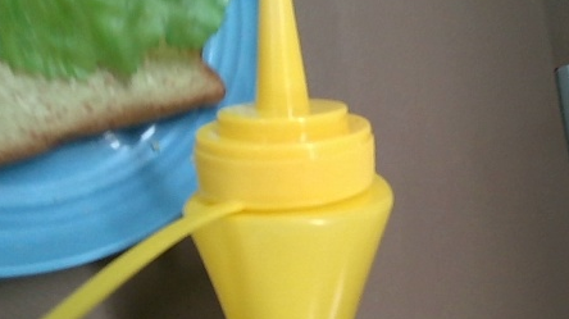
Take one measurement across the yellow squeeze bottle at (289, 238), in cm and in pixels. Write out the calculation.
Real size ≈ 4.3 cm
Endpoints: (205, 265), (391, 206)
Apparent size = √((391 − 205)² + (265 − 206)²) = 195 px
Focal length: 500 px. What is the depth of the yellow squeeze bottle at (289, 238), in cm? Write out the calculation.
Depth = focal length × real size / apparent size = 500 × 4.3 / 195 = 11.0 cm
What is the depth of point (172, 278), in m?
0.21
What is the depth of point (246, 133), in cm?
10.3
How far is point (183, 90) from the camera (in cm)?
18.7
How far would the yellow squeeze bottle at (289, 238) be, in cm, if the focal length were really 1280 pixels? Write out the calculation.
Depth = focal length × real size / apparent size = 1280 × 4.3 / 195 = 28.2 cm
